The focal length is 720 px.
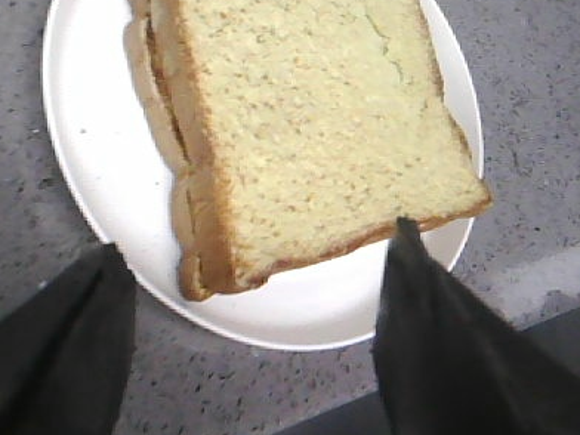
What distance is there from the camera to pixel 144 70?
0.244 m

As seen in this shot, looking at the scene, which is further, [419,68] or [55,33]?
[419,68]

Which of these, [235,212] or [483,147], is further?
[483,147]

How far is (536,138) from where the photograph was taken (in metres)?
0.361

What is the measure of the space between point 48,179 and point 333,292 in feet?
0.361

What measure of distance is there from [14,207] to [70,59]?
0.176 feet

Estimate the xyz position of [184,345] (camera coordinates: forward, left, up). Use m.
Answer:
(0.248, 0.035, -0.042)

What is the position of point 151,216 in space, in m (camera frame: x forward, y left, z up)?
(0.248, 0.047, 0.000)

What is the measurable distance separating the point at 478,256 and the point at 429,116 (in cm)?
8.2

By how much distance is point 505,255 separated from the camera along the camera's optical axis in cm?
33.2

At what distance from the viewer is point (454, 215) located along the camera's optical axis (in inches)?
10.62

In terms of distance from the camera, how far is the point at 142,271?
233 millimetres

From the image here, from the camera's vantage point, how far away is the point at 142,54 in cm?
24.3

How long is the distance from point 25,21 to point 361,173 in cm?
12.7

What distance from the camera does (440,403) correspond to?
0.099 metres

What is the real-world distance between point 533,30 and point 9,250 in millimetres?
286

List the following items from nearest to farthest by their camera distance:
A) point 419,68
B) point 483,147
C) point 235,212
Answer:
point 235,212
point 419,68
point 483,147

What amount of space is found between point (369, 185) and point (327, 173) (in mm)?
17

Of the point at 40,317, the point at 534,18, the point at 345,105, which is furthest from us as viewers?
the point at 534,18

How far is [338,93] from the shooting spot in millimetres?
251

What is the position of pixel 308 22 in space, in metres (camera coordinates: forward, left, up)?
(0.251, -0.007, 0.069)

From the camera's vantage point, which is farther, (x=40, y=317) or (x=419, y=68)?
(x=419, y=68)

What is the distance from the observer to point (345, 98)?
0.827ft
